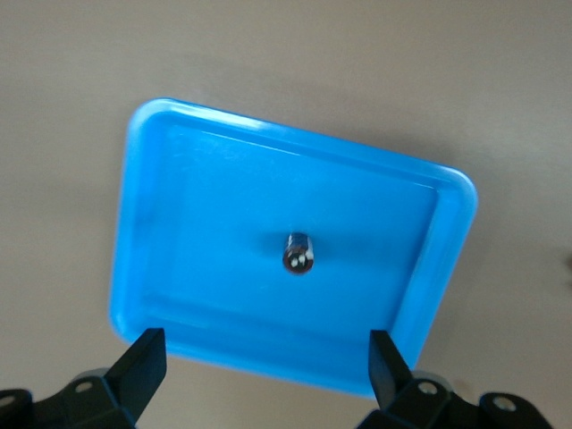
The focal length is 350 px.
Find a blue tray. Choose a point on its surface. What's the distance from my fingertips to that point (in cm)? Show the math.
Where the fingertips would meet: pixel (267, 349), depth ≈ 16.4 cm
Blue tray: pixel (219, 183), depth ≈ 35.2 cm
Ahead = object depth − fingertip depth = 35.2 − 16.4 = 18.8 cm
Right of the fingertips ≈ -6.0 cm
Down from the fingertips ≈ -9.8 cm
Total distance = √(ahead² + right² + down²) = √(18.8² + (-6.0)² + (-9.8)²) = 22.0 cm
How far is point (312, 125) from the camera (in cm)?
33.5
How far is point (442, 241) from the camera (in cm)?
34.6
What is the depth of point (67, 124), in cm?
33.9
